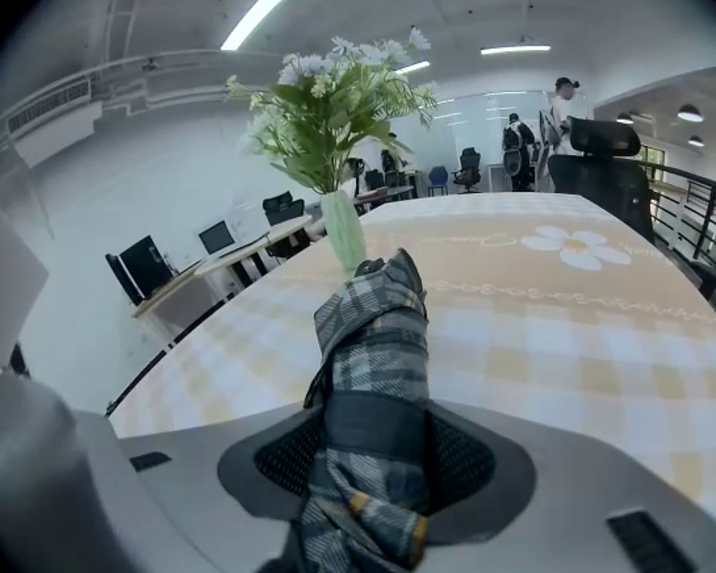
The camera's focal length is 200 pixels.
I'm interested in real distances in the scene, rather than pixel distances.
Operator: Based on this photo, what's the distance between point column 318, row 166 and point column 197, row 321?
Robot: Measured point to point, point column 318, row 166 and point column 197, row 321 are 311 cm apart.
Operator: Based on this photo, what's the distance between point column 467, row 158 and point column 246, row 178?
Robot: Measured point to point, point column 467, row 158 and point column 246, row 178 are 486 cm apart.
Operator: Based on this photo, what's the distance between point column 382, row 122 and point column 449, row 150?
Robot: Measured point to point, point column 382, row 122 and point column 449, row 150 are 590 cm apart.
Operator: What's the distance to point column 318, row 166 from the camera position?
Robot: In camera coordinates, point column 318, row 166 has a depth of 25 cm.
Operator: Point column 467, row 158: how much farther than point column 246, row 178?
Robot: Point column 467, row 158 is farther from the camera than point column 246, row 178 by 116 cm.
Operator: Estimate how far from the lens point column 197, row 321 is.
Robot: The estimated depth of point column 197, row 321 from the camera is 236 cm.
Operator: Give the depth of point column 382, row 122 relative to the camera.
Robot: The distance between the lens and point column 382, row 122 is 21 cm.
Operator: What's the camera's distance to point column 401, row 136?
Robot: From where the picture was taken, point column 401, row 136 is about 484 cm away.
